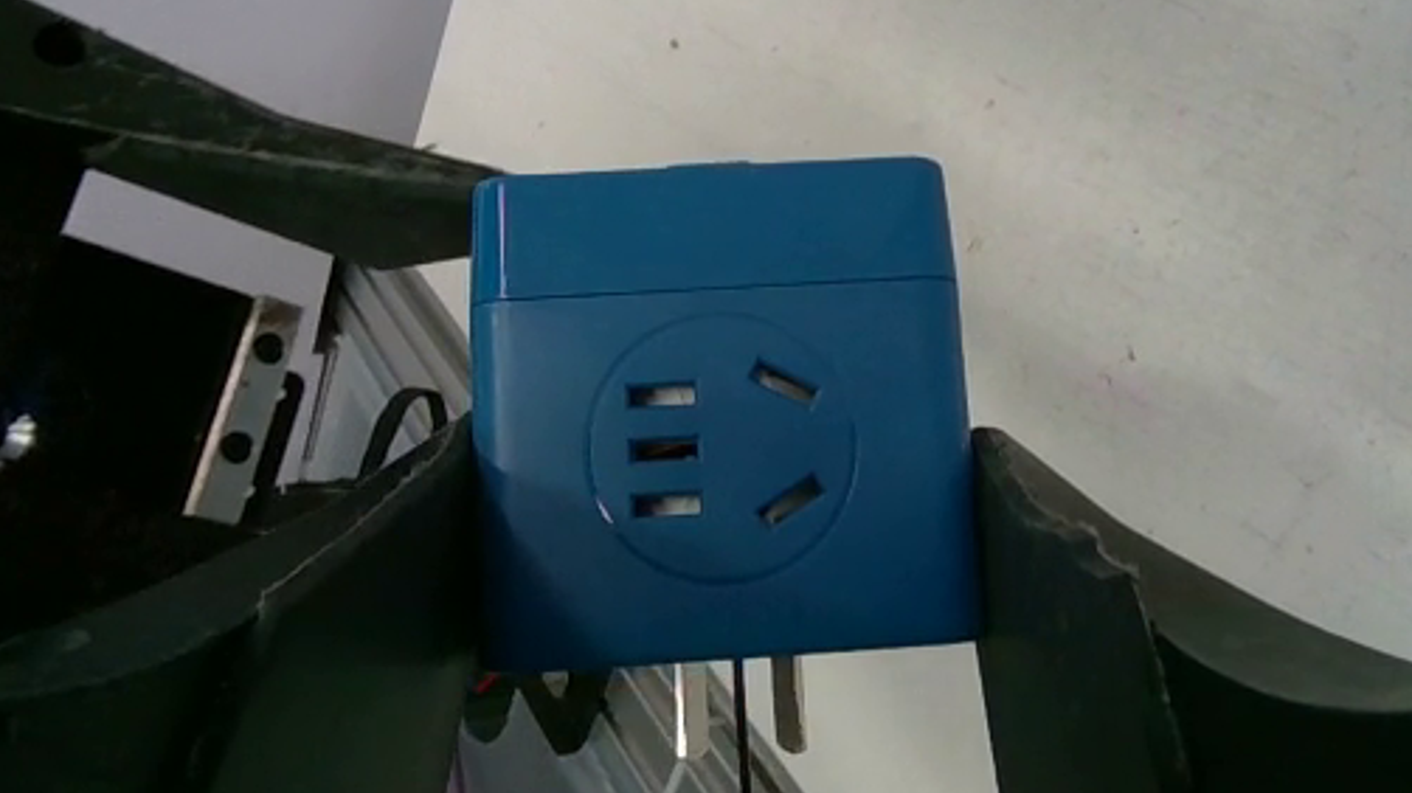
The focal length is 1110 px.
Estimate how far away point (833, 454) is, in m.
0.13
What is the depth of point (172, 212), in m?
0.70
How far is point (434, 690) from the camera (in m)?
0.12
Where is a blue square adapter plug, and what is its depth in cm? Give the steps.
Pixel: (721, 420)
Endpoints: (703, 166), (733, 657)
Apparent size = sqrt((733 - 703)^2 + (657 - 166)^2) = 492 px
True size: about 5.7 cm
Depth = focal length * true size / apparent size = 1110 * 5.7 / 492 = 12.9 cm
